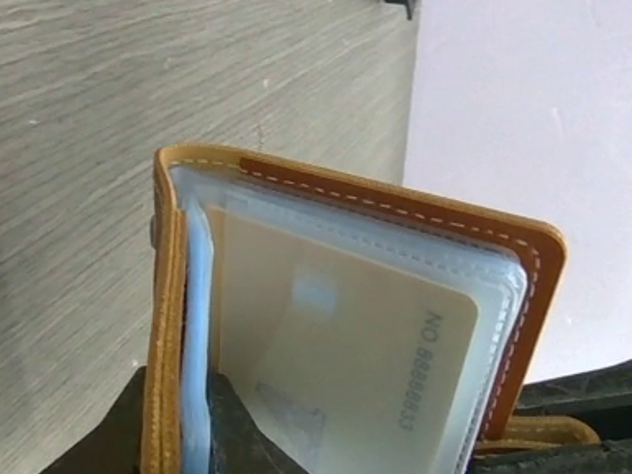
true distance the surface at (455, 353) to the surface at (557, 66): 604 millimetres
the surface at (570, 369) to the surface at (407, 274) dist: 711 millimetres
viewer distance to the surface at (247, 7): 294 millimetres
farther target (the surface at (557, 66), the surface at (570, 369)): The surface at (570, 369)
